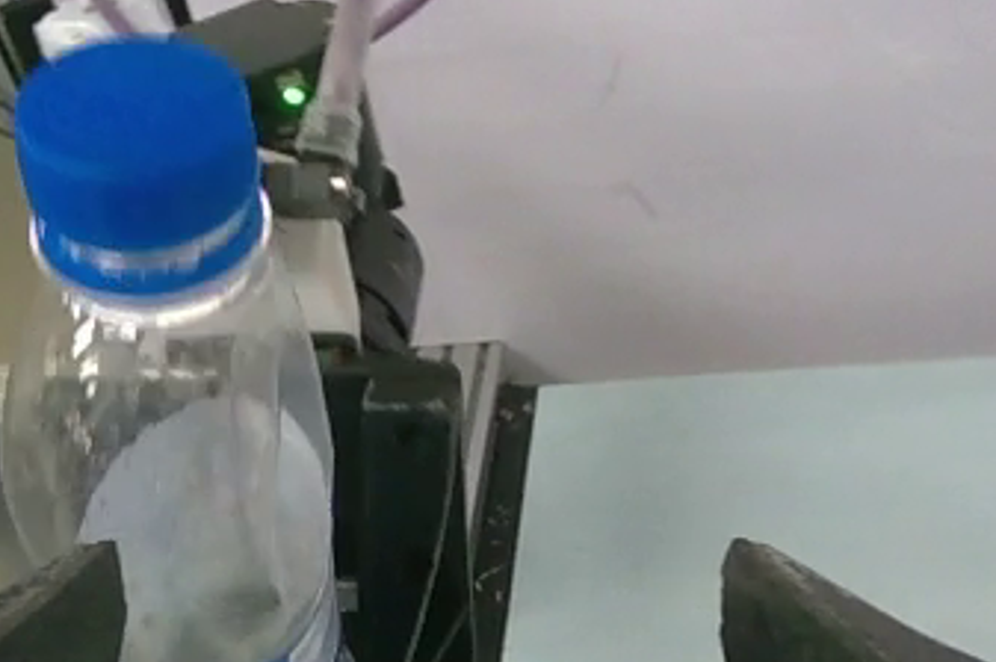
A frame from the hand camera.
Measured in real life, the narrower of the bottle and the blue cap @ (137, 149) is the blue cap.
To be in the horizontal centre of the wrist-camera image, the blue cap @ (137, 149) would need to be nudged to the right.
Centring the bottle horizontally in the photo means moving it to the right.
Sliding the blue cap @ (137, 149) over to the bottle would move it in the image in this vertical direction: down.
